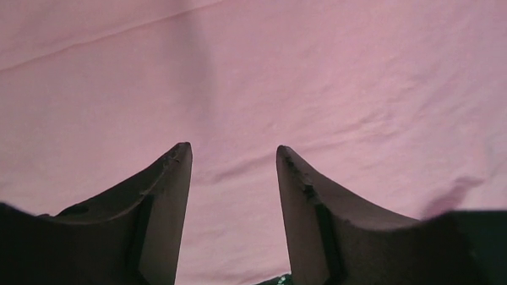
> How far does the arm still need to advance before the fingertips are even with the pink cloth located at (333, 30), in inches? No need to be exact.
5 inches
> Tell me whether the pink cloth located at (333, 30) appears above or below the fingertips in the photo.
above
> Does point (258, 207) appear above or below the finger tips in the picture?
below
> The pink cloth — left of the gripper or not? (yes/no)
no
